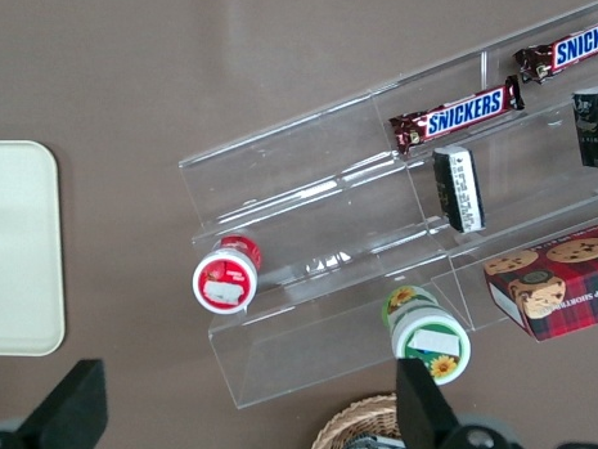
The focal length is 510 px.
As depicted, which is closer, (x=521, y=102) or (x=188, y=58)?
(x=521, y=102)

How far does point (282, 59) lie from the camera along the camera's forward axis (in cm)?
55.5

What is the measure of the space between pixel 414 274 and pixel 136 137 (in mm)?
344

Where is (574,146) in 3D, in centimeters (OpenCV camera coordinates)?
(30.5, -8.8, 57.0)

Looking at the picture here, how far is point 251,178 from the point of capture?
0.58 m

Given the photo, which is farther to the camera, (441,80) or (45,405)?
(441,80)

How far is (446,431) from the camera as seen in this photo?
109 mm

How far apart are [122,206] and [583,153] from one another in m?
0.48

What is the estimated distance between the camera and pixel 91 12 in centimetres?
55.0

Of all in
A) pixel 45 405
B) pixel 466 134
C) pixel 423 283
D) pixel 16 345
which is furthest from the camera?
pixel 16 345

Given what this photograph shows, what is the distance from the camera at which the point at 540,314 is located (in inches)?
14.76

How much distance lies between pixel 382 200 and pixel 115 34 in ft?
1.16

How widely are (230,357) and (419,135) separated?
0.956ft

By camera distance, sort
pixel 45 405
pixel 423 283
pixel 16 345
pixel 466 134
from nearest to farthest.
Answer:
pixel 45 405
pixel 423 283
pixel 466 134
pixel 16 345

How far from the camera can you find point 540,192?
578 millimetres

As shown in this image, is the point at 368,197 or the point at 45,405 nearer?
the point at 45,405

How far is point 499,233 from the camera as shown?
0.56 metres

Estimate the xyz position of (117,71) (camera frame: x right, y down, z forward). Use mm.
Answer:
(-204, -172, 560)

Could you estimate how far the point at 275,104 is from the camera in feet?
1.85

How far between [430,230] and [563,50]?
226 millimetres

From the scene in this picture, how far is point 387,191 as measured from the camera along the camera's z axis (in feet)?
1.91

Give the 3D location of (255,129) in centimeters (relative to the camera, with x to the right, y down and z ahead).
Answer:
(-4.9, -10.7, 56.8)
